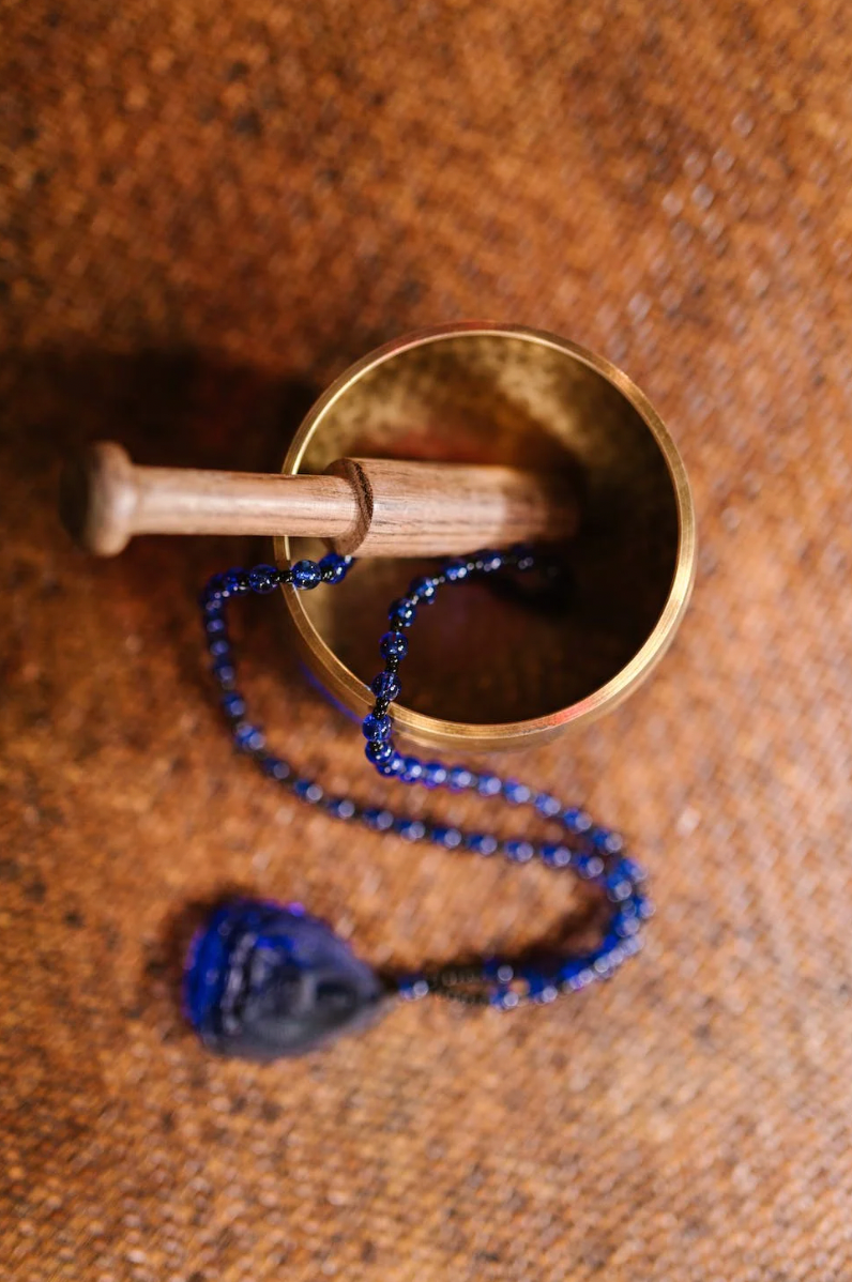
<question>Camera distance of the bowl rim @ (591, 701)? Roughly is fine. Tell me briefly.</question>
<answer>That's 432 mm.</answer>
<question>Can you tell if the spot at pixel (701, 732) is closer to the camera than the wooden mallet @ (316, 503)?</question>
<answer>Nope</answer>
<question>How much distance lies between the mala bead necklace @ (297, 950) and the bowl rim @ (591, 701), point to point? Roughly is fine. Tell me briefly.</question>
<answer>Roughly 152 mm.</answer>
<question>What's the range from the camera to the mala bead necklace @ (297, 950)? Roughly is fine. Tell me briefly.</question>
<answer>It's roughly 517 mm from the lens.</answer>
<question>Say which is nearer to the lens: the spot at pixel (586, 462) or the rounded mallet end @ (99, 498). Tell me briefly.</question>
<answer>Should be the rounded mallet end @ (99, 498).</answer>
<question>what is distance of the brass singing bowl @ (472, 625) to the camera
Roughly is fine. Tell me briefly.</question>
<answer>I'd say 508 mm.</answer>
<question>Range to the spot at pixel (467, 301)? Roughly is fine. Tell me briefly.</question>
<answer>It's roughly 522 mm from the lens.</answer>
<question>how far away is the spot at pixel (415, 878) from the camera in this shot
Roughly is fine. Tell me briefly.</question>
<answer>I'd estimate 525 mm.</answer>
